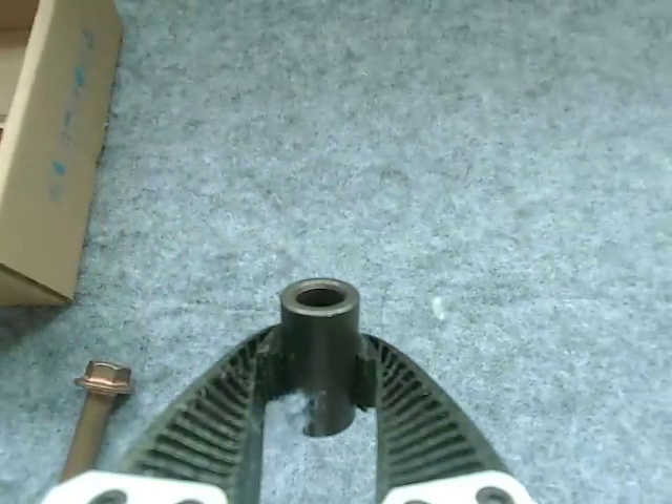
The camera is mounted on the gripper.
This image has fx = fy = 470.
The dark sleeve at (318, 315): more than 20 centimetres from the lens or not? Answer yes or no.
No.

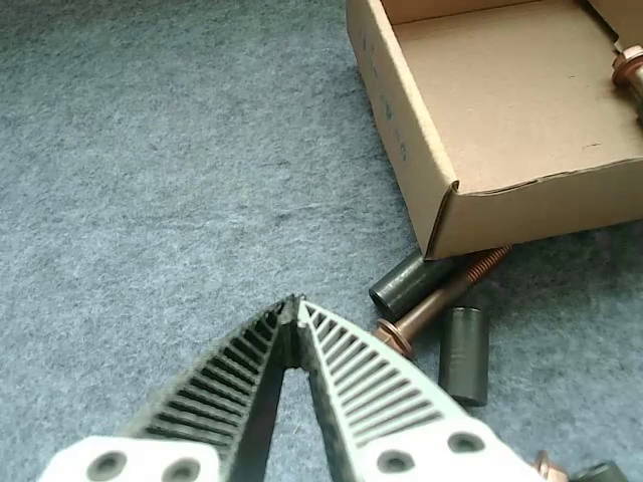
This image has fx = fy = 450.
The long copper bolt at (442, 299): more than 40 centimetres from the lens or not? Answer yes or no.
No.

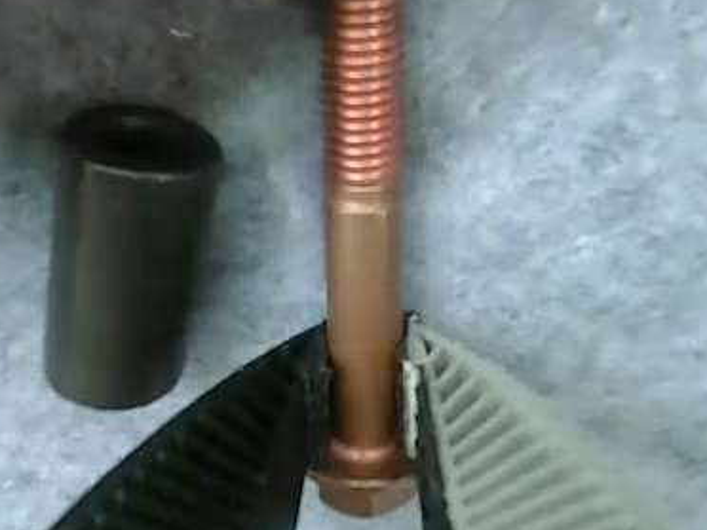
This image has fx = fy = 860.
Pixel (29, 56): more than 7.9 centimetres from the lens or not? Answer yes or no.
Yes.

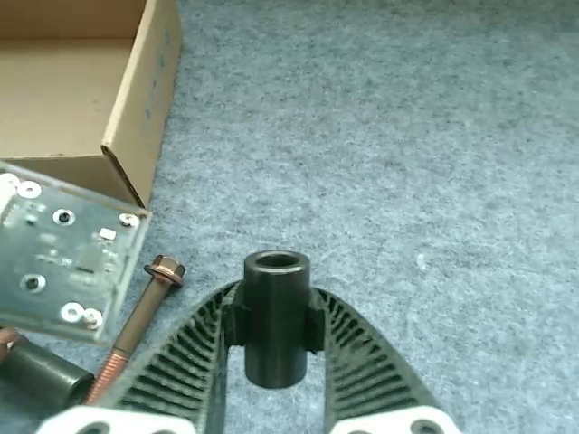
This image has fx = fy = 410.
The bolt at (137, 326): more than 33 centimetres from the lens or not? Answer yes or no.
No.

